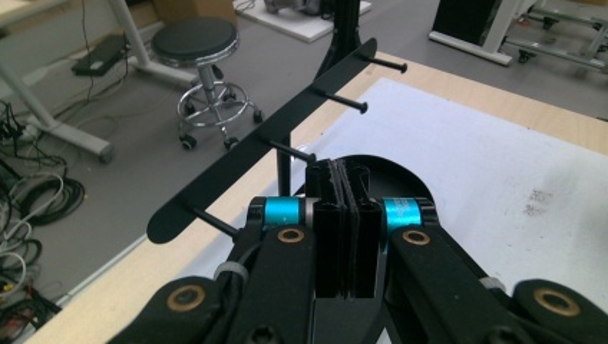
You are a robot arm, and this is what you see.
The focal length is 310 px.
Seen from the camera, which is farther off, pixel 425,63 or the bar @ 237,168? pixel 425,63
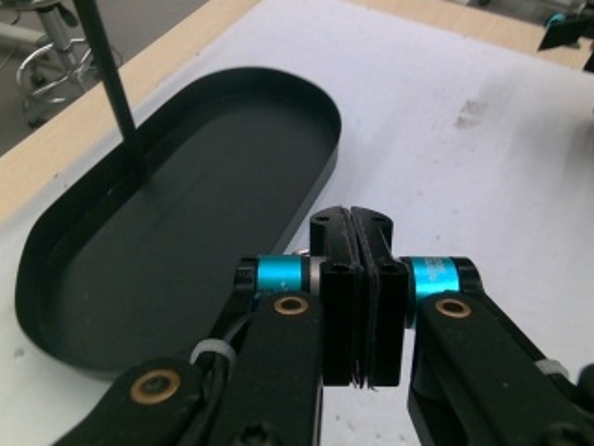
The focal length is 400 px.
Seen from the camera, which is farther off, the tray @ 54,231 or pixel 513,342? the tray @ 54,231
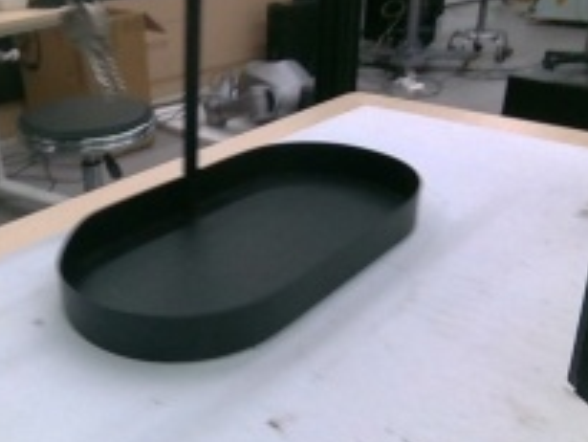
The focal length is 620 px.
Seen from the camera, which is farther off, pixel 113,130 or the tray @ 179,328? pixel 113,130
